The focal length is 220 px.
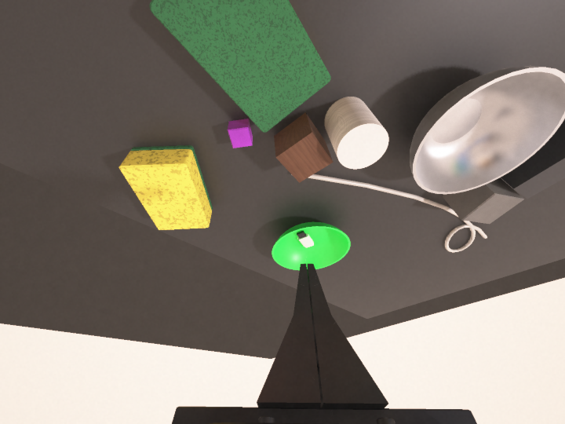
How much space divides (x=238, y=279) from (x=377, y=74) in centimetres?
239.3

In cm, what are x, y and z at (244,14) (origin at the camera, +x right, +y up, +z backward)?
(-2.5, 13.0, -14.9)

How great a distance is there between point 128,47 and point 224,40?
3.27 inches

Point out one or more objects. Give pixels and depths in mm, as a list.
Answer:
- cube (240, 133): 214 mm
- sponge (249, 52): 164 mm
- plug (304, 239): 363 mm
- bowl (486, 128): 243 mm
- block (301, 148): 208 mm
- cylinder (355, 133): 183 mm

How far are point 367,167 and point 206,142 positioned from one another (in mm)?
192

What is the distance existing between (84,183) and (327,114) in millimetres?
290

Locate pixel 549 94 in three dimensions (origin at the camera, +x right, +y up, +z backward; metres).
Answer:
(0.228, 0.100, -0.192)

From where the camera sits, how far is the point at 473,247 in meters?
0.444

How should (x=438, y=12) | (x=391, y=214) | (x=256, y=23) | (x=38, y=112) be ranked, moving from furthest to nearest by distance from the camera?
(x=391, y=214), (x=38, y=112), (x=438, y=12), (x=256, y=23)

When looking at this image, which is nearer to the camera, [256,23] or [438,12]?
[256,23]

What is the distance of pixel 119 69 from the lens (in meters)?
0.187

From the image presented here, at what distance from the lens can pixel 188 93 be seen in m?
0.204

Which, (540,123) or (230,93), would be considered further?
(540,123)

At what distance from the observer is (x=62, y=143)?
229 mm

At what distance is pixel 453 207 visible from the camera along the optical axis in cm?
30.6

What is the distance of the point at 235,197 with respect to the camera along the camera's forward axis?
0.987 ft

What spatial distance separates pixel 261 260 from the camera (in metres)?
0.422

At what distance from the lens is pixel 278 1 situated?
0.477 feet
